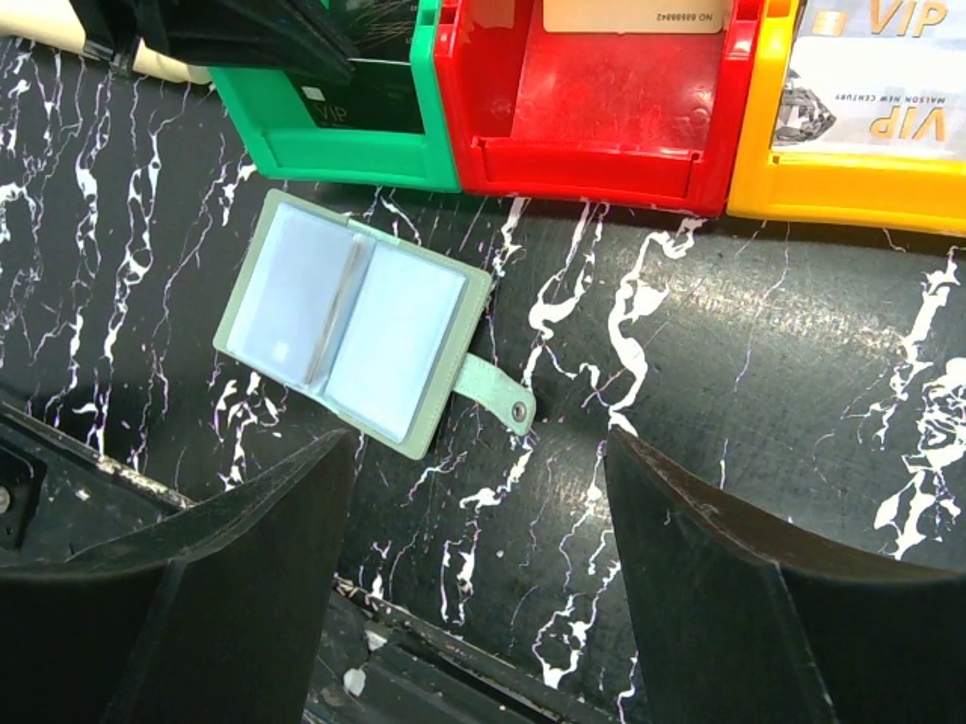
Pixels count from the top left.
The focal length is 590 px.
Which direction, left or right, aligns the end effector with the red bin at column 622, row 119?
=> right
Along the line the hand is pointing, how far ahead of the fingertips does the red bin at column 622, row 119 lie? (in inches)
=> ~7.8 inches
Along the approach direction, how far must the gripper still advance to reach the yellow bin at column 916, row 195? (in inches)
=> ~4.2 inches
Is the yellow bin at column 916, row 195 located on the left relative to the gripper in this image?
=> no
